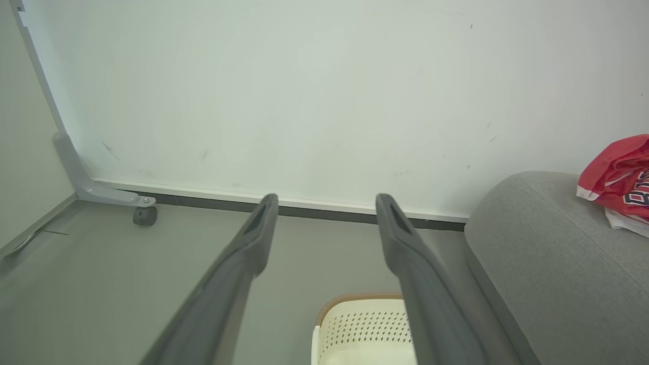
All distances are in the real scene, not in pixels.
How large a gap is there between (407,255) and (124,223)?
0.846 meters

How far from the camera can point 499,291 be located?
55.0 cm

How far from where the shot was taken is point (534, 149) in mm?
696

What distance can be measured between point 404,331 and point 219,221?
57.8 cm

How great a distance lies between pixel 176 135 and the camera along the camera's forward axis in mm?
636

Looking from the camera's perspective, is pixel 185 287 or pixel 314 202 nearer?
pixel 185 287

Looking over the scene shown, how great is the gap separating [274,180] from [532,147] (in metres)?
0.764

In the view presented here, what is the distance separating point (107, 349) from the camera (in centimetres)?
43.7

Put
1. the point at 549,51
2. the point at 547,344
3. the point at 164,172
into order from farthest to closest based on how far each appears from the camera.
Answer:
the point at 164,172
the point at 549,51
the point at 547,344

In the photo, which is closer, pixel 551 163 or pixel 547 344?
pixel 547 344

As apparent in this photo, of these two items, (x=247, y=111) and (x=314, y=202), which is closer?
(x=247, y=111)

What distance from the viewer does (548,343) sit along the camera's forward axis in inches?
16.75

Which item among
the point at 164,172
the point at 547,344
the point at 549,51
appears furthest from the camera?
the point at 164,172

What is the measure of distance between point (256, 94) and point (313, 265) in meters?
0.469

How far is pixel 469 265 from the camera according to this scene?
0.685 metres

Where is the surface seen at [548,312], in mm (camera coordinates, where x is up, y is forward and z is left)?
(-222, 433, -413)

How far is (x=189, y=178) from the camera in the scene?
0.711 m

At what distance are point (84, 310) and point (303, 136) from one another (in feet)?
2.062

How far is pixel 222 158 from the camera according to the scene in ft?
2.233

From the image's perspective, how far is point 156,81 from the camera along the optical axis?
0.561 metres

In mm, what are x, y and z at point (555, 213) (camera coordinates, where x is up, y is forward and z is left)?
(-40, 475, -462)

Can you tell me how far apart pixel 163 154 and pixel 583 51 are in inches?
43.68

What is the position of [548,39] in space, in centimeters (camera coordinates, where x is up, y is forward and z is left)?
(35.9, 53.6, -51.7)
